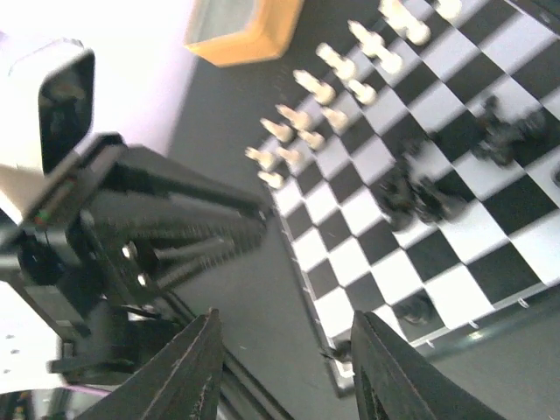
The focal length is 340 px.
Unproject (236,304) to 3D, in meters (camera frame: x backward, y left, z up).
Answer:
(-0.408, 0.047, -0.111)

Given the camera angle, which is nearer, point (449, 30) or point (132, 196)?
point (132, 196)

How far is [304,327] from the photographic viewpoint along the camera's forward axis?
332 mm

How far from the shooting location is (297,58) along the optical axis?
0.417 m

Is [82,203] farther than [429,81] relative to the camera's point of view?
No

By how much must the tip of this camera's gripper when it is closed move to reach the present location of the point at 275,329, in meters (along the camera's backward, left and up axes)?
(-0.262, 0.004, -0.090)

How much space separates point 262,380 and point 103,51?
0.589m

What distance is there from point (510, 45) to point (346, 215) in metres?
0.171

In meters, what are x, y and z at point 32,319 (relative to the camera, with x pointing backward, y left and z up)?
(-0.353, 0.254, -0.113)

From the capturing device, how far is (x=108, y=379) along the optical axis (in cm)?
37.0

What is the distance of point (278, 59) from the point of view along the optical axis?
17.51 inches

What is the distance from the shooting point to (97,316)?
1.225ft

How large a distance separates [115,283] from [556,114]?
27.4 cm

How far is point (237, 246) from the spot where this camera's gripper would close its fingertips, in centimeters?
7.9

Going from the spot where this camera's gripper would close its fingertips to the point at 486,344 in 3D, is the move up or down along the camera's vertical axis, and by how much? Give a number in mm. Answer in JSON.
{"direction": "down", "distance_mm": 54}

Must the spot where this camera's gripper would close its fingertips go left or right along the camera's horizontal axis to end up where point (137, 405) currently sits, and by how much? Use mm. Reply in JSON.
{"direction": "left", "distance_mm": 24}

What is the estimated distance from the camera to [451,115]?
25.5 cm

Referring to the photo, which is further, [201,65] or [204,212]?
[201,65]

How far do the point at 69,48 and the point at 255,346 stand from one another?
32.6 cm

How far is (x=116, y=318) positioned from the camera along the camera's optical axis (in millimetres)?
385

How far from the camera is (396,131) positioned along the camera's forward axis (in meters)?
0.285

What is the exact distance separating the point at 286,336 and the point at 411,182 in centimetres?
19.3

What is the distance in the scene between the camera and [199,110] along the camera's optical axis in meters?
0.571

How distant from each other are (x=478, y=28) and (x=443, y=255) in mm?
173

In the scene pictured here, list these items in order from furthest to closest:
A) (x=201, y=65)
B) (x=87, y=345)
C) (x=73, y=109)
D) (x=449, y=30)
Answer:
1. (x=201, y=65)
2. (x=87, y=345)
3. (x=449, y=30)
4. (x=73, y=109)

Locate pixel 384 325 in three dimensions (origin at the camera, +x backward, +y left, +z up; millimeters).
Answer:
(-78, -25, -26)

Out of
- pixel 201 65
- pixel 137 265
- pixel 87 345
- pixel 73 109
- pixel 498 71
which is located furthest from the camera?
pixel 201 65
